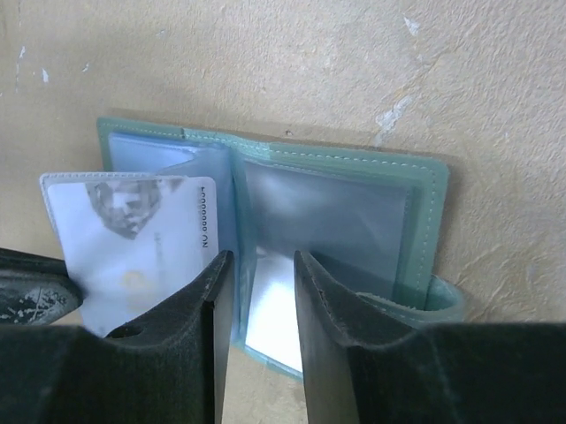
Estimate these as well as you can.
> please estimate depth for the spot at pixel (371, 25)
119 mm
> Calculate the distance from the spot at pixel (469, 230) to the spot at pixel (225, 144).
95 mm
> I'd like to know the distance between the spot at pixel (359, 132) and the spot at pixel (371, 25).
33 mm
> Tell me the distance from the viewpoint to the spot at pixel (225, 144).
157 mm
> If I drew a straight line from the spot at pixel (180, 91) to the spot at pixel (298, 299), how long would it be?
99 mm
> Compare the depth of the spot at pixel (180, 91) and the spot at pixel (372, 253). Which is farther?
the spot at pixel (180, 91)
